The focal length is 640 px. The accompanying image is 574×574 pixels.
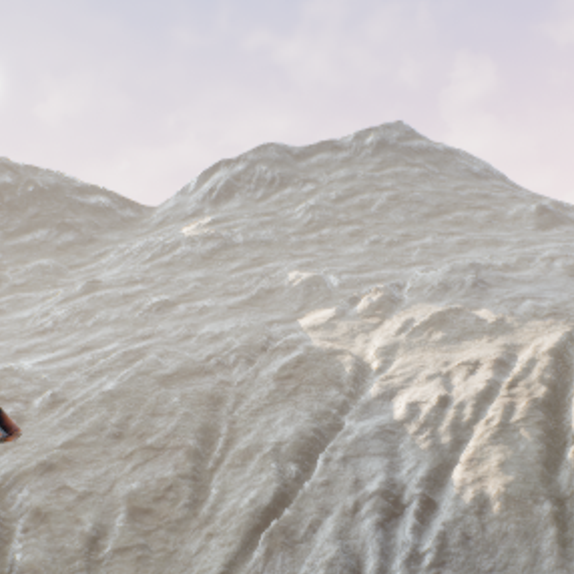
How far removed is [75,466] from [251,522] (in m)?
10.7

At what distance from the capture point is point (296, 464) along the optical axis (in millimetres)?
29632

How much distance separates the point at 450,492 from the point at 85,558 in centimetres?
1499

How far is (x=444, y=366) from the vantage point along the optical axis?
3770cm

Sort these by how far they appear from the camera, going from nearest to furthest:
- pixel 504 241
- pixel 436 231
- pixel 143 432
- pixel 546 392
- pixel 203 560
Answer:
pixel 203 560 → pixel 546 392 → pixel 143 432 → pixel 504 241 → pixel 436 231

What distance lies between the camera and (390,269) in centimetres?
6515

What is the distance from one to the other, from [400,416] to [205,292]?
35.0 metres

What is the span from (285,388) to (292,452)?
7387 mm

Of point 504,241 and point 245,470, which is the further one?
point 504,241

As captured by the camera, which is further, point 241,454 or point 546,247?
point 546,247

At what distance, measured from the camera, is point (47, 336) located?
56.5 metres

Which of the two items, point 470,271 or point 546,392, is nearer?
point 546,392

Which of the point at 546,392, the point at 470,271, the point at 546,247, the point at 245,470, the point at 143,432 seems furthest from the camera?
the point at 546,247

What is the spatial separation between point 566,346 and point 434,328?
917 centimetres

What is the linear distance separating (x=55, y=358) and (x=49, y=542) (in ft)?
82.8

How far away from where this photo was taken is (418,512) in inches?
955

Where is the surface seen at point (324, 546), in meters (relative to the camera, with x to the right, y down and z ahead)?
(1.41, 9.89, 23.05)

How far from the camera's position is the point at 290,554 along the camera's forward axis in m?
23.2

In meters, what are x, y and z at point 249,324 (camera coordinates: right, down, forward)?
(-2.97, 3.29, 50.69)

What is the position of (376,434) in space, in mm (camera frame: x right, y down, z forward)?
(4303, 7301, 30434)

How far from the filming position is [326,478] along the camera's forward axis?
90.2 feet

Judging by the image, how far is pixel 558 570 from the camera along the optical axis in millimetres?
20766

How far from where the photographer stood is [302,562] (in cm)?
2277
